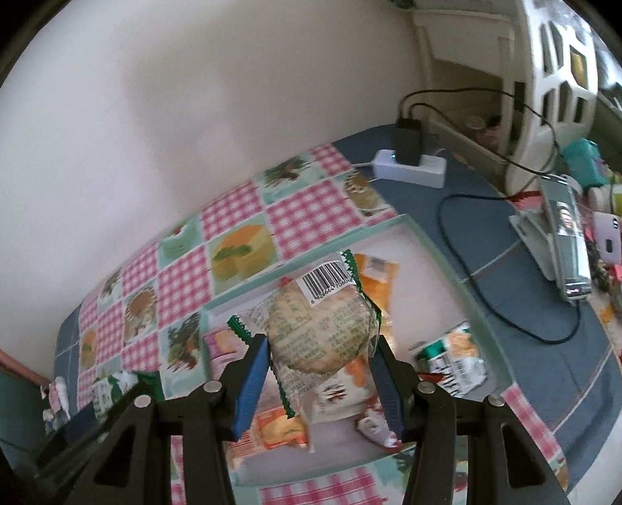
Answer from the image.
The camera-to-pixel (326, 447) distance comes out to 7 in.
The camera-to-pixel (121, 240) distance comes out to 18 in.
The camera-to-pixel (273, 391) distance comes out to 8 in.
